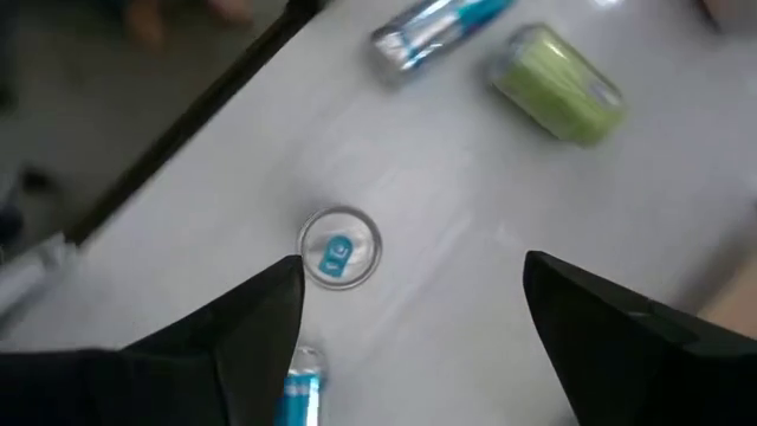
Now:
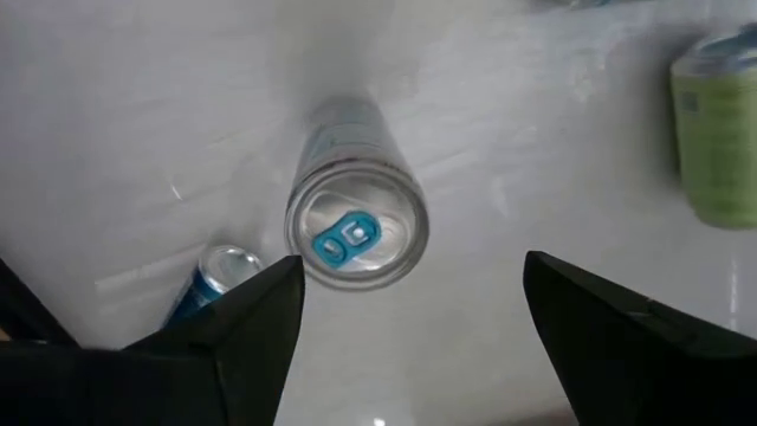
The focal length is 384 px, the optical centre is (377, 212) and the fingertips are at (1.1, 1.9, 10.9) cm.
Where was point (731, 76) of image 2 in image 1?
[518, 63]
